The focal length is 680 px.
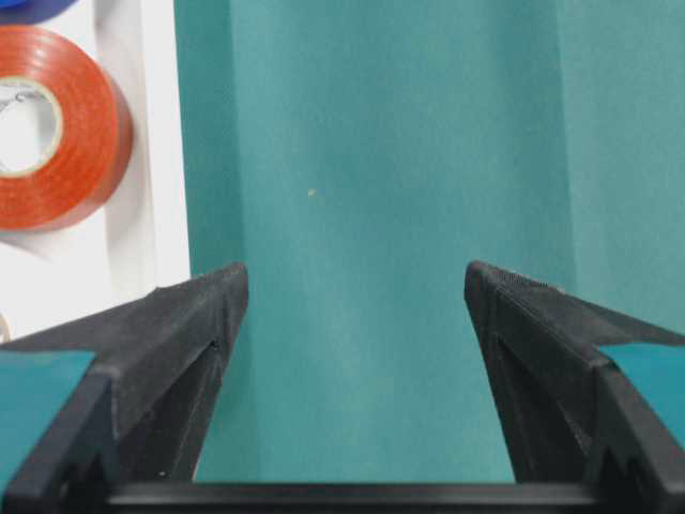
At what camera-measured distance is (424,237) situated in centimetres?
25.4

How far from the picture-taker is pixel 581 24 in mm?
256

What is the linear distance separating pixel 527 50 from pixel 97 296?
0.186m

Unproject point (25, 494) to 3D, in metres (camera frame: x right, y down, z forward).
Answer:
(-0.031, 0.025, 0.069)

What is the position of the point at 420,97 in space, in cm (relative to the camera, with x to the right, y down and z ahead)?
(3.3, -5.8, 25.7)

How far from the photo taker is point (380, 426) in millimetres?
250

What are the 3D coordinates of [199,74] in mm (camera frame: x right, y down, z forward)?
(-51, -68, 262)

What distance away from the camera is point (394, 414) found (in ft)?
0.820

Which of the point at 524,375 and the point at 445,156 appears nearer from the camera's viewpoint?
the point at 524,375

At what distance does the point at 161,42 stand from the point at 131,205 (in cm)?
6.6

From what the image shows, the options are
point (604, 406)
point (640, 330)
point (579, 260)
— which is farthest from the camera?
point (579, 260)

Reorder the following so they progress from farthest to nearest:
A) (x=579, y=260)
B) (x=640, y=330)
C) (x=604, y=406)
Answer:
(x=579, y=260) > (x=640, y=330) > (x=604, y=406)

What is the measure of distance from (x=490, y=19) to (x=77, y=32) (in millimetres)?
159

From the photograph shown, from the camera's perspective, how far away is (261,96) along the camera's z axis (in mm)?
260

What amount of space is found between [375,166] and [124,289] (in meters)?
0.105

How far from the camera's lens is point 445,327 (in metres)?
0.251

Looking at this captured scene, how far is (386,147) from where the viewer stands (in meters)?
0.257

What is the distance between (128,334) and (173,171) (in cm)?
11.6

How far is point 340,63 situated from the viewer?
0.260m

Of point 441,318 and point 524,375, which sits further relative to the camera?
point 441,318

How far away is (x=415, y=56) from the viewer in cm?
25.9

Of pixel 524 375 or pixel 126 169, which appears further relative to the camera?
pixel 126 169

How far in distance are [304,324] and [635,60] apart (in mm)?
159
